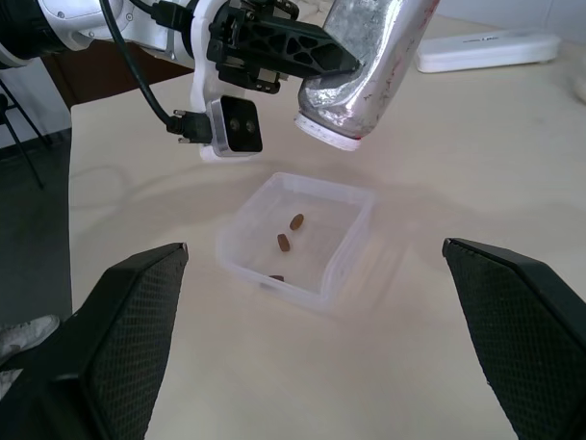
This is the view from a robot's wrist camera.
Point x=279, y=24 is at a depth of 20.3 centimetres.
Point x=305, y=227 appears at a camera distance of 34.8 centimetres.
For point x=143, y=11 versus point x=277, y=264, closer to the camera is point x=143, y=11.
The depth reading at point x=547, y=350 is 6.4 centimetres.
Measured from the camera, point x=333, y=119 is 21.0 centimetres away.
